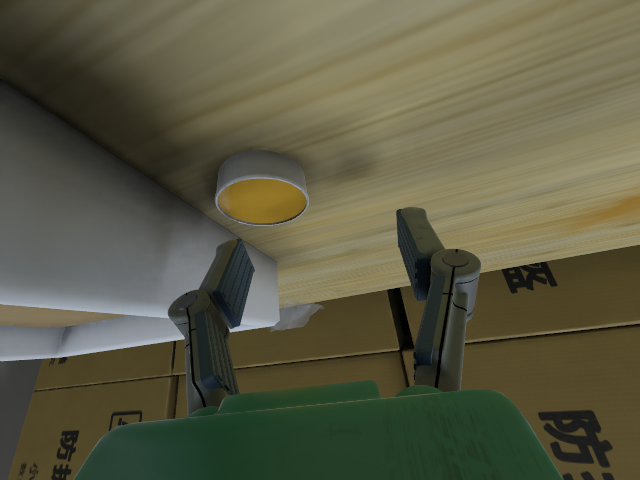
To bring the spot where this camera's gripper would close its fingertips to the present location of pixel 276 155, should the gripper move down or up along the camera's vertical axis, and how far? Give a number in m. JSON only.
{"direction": "up", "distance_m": 0.048}

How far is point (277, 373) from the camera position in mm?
673

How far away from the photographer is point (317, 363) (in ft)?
2.12

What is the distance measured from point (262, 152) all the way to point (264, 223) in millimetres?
51

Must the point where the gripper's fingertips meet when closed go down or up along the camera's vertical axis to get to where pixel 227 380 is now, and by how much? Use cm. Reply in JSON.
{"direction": "down", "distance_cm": 3.7}

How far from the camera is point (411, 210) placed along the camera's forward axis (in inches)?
4.59

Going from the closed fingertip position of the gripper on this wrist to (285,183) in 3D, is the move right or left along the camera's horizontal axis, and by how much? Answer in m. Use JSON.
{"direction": "left", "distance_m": 0.018}

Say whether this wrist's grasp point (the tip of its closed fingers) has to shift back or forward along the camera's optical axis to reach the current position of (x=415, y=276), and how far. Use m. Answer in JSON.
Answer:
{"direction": "back", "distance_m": 0.033}

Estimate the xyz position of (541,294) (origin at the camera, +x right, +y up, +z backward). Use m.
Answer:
(0.461, -0.113, -0.513)

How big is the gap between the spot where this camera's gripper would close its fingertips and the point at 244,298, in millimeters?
44

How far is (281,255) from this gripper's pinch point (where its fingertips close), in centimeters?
14.7

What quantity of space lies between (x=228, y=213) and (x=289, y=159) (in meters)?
0.05

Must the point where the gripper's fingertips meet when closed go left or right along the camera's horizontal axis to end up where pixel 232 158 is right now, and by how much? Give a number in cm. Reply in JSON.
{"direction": "left", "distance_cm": 4.4}

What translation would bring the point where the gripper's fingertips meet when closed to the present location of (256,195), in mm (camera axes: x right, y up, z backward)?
(-34, 29, -6)

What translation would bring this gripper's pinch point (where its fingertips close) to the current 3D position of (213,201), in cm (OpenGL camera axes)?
(-7.0, 3.0, -3.4)

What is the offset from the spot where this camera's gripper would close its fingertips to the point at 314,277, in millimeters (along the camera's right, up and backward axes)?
(-8, -51, -243)

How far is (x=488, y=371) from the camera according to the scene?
50.8cm

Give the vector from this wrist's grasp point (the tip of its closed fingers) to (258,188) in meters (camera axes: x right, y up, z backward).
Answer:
(-0.032, 0.032, -0.001)

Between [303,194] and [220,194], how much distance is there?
4.3 cm

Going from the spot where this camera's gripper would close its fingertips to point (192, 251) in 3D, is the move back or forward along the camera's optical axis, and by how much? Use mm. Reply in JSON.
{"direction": "forward", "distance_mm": 26}
